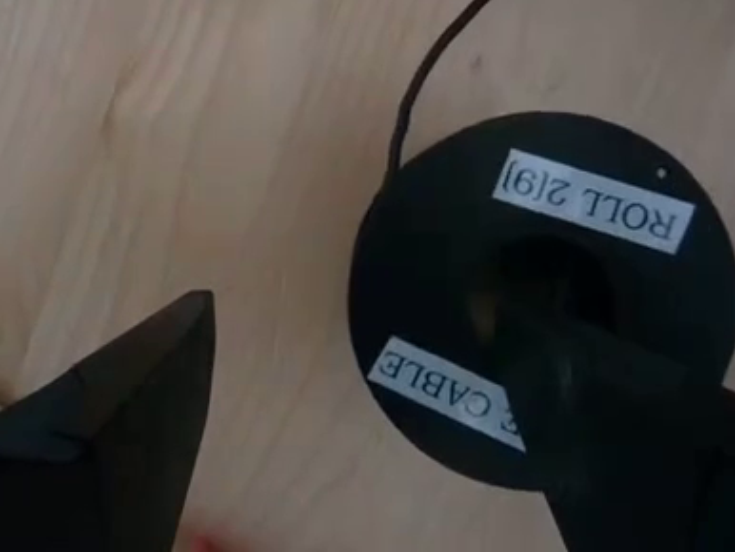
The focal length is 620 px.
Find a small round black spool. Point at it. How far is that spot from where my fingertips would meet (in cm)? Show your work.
Where the fingertips would meet: pixel (358, 321), depth ≈ 11.0 cm
Small round black spool: pixel (459, 250), depth ≈ 10.3 cm
Ahead = object depth - fingertip depth = 10.3 - 11.0 = -0.7 cm
Right of the fingertips ≈ 1.6 cm
Down from the fingertips ≈ -1.3 cm
Distance = √(ahead² + right² + down²) = √((-0.7)² + 1.6² + (-1.3)²) = 2.2 cm
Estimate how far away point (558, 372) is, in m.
0.084
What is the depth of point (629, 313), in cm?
9.9
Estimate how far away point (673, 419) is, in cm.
6.4
